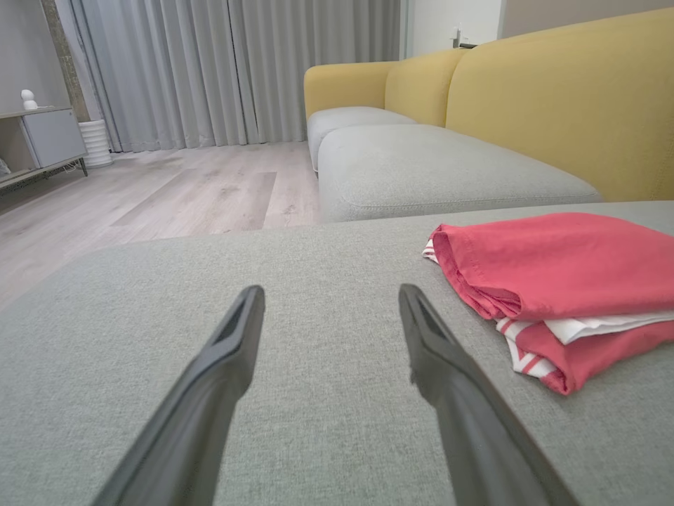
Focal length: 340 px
[request] How far off is the surface at (253, 60) from the surface at (361, 107) (m)? Round it.
[reply] 1.5 meters
[request] Please estimate how far the surface at (148, 100) lies from the surface at (547, 321). Use m. Round it.
[reply] 3.9 meters
[request] Identify whichever of the surface at (547, 321) and the surface at (253, 60) lies farther from the camera.
[reply] The surface at (253, 60)
[request] What depth would a depth sensor at the camera report for the surface at (456, 27) (m)? Round it.
[reply] 2.1 meters
[request] Please report the distance between the lens and the surface at (361, 107). Use m. Round it.
[reply] 2.4 meters
